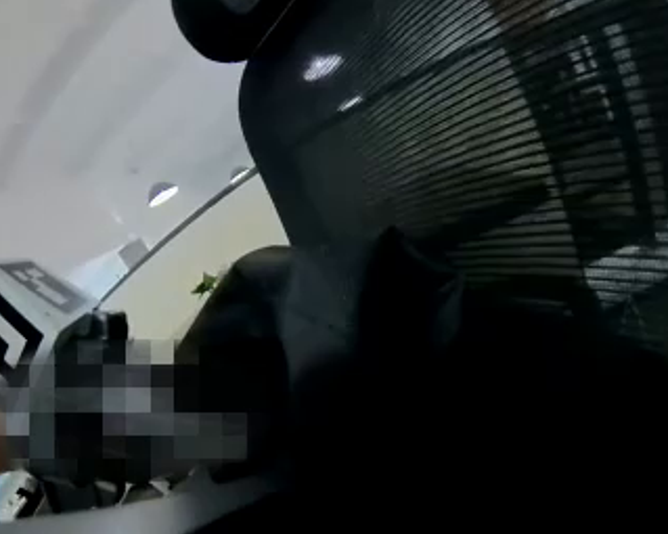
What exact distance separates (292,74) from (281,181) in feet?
0.399

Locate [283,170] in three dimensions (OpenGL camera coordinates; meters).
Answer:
(-0.059, 0.111, -0.365)

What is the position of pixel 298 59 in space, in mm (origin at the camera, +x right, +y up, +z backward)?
(-38, 190, -271)

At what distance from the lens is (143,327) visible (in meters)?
1.228

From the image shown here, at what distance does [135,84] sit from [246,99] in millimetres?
4465

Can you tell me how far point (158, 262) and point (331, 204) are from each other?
106.3 cm

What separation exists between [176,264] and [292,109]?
99.9 centimetres

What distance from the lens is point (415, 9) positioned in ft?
0.519

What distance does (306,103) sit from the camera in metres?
0.288

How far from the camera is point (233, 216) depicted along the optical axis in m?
1.065

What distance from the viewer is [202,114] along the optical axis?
14.596 ft

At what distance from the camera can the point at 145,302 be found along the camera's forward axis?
1.202 meters

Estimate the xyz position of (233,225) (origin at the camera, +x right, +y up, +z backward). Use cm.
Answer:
(-33.9, 14.1, -107.2)

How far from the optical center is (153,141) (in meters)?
4.433

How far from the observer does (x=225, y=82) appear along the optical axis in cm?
416.2

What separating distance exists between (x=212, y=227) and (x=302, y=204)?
82.1cm

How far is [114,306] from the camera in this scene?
123.8 cm
